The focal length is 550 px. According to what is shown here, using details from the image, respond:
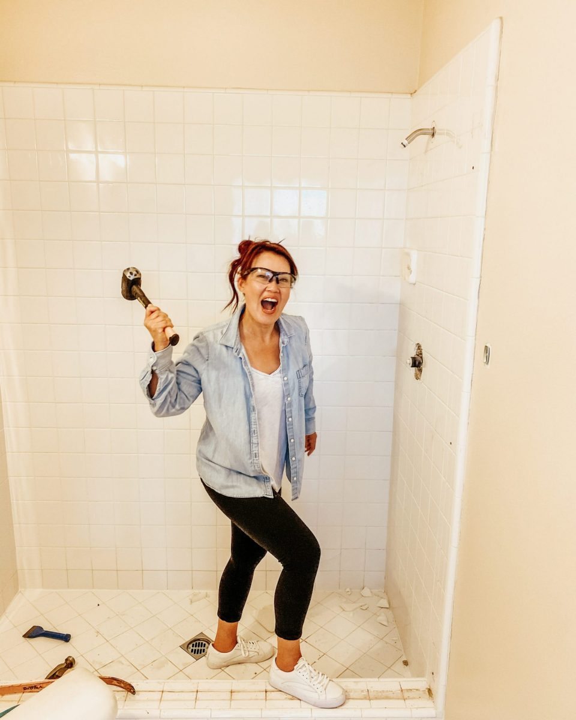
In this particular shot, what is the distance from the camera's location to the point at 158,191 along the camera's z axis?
2086 millimetres

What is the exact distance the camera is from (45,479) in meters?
2.31

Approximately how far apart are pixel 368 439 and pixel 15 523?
1.53 meters

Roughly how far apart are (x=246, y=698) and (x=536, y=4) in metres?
1.89

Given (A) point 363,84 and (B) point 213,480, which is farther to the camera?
(A) point 363,84

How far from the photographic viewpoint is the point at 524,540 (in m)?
1.12

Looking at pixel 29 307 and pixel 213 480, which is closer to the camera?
pixel 213 480

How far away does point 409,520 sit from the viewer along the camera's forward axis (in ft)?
6.68

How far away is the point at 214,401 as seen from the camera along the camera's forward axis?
1662 millimetres

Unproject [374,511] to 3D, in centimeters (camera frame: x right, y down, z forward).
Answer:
(37, 65, 239)

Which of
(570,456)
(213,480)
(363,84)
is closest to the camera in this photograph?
(570,456)

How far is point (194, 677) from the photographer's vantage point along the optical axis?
190 centimetres

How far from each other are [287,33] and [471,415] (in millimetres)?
1504

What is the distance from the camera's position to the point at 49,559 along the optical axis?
2375mm

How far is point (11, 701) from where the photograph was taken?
1.55m

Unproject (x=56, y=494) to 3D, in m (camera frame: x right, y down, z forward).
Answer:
(-0.98, 0.57, 2.33)

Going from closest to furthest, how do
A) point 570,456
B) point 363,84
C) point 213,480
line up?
point 570,456 < point 213,480 < point 363,84

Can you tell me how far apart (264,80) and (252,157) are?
0.90ft

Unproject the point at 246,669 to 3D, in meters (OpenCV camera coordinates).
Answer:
(-0.14, 1.08, 1.92)

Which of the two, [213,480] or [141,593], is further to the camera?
[141,593]

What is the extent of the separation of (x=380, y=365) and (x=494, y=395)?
97cm

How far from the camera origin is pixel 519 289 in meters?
1.16

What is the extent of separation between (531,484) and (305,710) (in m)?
1.03
